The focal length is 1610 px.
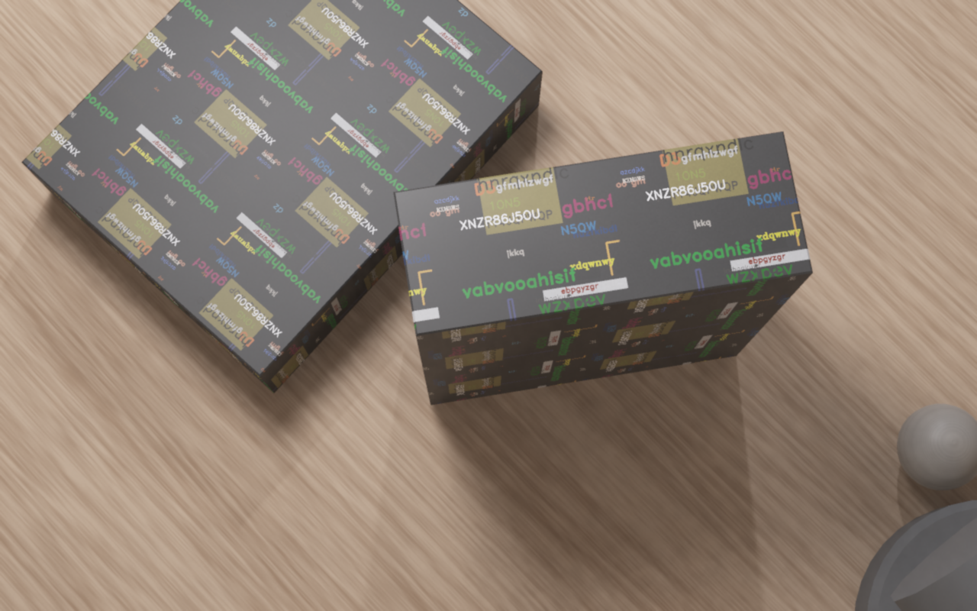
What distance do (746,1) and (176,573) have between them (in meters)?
0.42

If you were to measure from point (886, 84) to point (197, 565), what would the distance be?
1.437 ft

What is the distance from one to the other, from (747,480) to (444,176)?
21.7cm

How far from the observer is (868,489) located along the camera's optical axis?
81.6 centimetres

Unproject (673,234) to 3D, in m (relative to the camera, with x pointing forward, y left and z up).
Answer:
(0.640, -0.073, 0.028)

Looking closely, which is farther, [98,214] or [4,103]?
[4,103]

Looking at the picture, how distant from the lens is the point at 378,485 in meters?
0.81

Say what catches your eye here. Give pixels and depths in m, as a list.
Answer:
- ball (939,447): 0.779 m

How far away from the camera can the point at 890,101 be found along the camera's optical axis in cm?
85.7

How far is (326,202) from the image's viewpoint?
78.7cm

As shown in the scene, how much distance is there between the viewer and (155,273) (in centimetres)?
77.9

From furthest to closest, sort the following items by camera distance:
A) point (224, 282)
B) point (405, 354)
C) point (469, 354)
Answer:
point (405, 354) > point (224, 282) > point (469, 354)

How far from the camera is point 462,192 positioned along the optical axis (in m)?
0.64

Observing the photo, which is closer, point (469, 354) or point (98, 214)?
point (469, 354)

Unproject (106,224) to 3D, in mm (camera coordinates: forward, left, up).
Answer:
(784, 186, 40)

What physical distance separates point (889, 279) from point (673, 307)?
220mm

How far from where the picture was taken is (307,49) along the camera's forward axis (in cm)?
80.3

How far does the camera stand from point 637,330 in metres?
0.70
